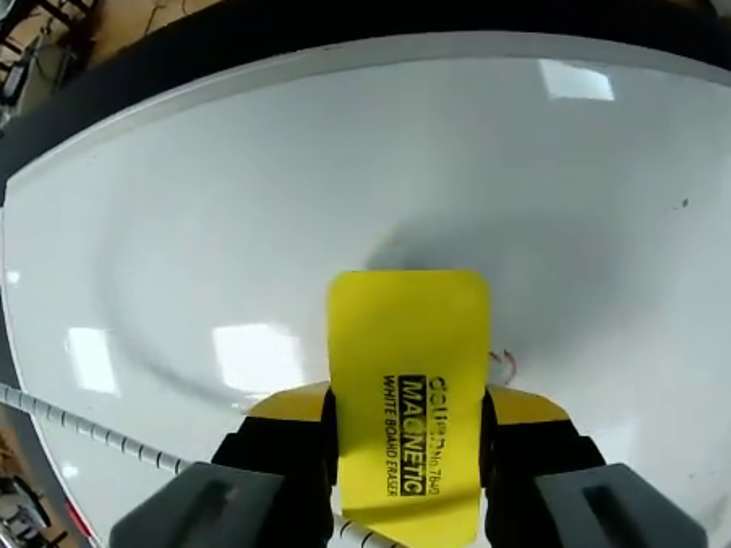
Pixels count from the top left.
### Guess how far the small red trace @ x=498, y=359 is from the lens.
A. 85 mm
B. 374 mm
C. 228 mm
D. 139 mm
D.

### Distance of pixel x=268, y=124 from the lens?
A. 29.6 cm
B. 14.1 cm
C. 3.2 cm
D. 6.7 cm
B.

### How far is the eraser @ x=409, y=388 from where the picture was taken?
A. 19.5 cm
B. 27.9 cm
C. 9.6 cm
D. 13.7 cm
C.

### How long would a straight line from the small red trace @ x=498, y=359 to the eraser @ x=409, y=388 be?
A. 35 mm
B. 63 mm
B.

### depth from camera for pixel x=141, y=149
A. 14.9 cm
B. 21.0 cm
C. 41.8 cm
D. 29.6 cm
A.

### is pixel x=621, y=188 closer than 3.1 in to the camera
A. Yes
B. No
B.

